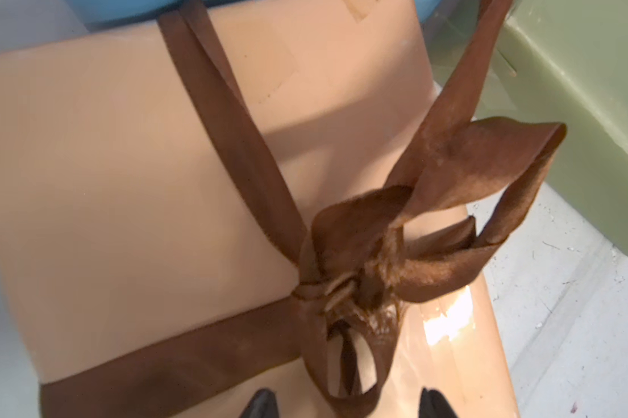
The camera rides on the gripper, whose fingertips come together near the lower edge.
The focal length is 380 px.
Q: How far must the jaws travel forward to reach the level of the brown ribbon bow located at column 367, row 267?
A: 1.2 cm
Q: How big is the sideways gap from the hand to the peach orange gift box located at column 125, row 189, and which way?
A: 5.9 cm left
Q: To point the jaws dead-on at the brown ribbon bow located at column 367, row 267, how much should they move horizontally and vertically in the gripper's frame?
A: 0.3 cm right, 3.2 cm up
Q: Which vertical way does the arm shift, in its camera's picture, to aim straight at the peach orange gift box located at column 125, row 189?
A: up
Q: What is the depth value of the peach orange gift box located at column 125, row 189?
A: 9.8 cm
